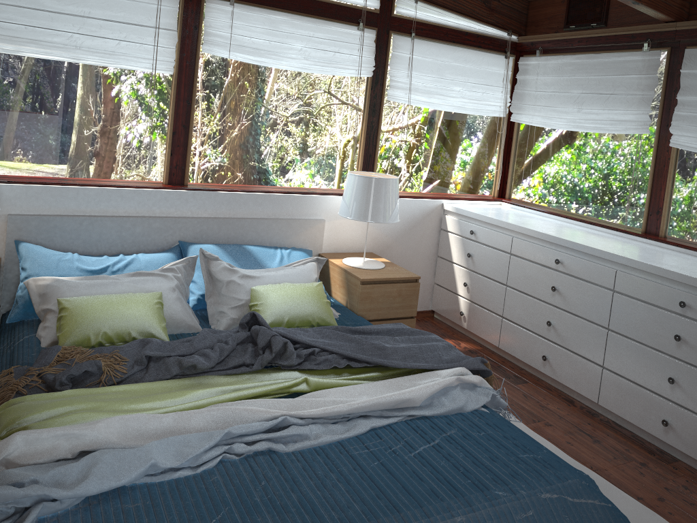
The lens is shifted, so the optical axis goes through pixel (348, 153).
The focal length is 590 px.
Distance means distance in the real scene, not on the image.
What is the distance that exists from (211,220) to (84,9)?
1408 mm

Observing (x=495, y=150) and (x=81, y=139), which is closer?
(x=81, y=139)

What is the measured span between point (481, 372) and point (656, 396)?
37.4 inches

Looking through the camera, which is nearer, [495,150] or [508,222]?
[508,222]

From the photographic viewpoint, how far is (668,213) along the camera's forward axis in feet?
12.1

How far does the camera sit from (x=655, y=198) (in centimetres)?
377

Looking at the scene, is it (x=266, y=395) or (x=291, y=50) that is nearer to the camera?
(x=266, y=395)

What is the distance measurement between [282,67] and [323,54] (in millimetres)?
311

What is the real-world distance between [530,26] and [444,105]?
108 cm

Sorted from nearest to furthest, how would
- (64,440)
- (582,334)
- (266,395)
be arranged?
(64,440), (266,395), (582,334)

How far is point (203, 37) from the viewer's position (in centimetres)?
368

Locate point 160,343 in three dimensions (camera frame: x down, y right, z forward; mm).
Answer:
(795, -788, 2487)

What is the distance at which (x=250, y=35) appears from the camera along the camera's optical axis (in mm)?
3778

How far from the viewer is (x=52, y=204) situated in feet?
10.7

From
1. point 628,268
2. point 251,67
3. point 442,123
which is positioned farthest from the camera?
point 442,123

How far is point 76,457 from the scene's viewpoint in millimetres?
1808

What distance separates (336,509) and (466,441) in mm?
664

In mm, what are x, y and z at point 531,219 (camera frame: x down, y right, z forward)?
(461, 1284, 4157)

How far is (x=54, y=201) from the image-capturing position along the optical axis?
3.26 meters

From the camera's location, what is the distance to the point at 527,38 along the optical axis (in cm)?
476

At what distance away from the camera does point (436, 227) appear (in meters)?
4.52

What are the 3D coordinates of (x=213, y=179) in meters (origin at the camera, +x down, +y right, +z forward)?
(0.17, -0.87, 3.81)

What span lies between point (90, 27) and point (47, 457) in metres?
2.34
